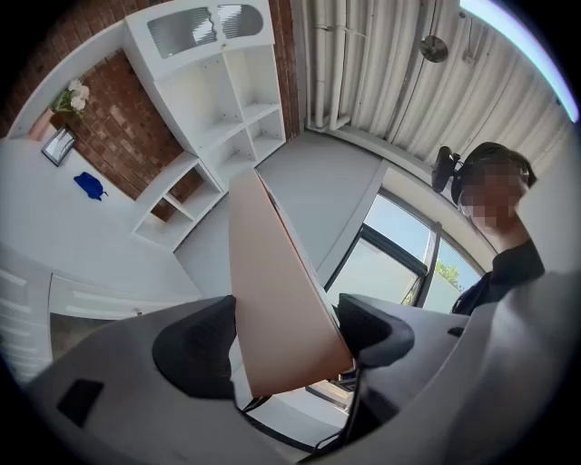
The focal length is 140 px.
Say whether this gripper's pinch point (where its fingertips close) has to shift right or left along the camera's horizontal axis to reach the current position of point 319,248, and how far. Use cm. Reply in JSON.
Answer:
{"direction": "right", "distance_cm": 20.0}

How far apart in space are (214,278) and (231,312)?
105.0cm

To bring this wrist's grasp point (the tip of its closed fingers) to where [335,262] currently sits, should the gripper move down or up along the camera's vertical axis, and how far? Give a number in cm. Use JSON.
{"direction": "down", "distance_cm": 15.7}

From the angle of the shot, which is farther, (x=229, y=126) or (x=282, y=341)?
(x=229, y=126)

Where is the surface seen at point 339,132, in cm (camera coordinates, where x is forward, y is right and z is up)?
(137.3, 59.5, 118.8)

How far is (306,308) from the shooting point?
0.069 meters

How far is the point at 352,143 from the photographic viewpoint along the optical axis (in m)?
1.459

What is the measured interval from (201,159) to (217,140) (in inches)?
5.00

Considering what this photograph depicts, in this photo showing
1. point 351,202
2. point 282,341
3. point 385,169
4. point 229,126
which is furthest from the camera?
point 385,169

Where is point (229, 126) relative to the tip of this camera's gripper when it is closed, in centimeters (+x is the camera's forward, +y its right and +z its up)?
(51.8, -35.4, 64.9)

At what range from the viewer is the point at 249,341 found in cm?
6.5

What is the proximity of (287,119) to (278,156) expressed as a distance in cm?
43.6

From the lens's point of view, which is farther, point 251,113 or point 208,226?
point 208,226

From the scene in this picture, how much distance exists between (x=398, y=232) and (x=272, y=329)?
1747 mm

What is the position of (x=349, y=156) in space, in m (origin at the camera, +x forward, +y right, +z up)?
(1.345, 0.667, 0.835)

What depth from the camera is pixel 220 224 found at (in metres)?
1.107

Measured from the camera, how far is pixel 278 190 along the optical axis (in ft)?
3.942

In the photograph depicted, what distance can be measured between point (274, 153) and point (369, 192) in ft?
3.576

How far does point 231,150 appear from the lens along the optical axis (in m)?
0.908

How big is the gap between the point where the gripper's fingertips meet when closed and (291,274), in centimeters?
3.8

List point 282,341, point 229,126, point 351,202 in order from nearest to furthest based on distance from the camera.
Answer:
1. point 282,341
2. point 229,126
3. point 351,202

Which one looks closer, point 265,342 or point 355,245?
point 265,342

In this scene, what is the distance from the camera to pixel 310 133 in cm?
158.0

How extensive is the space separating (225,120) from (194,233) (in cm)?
95.2

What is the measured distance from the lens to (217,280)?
920 millimetres

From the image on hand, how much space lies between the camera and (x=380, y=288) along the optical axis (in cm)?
108.9

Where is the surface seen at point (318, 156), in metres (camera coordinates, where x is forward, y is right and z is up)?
(1.364, 0.305, 0.814)
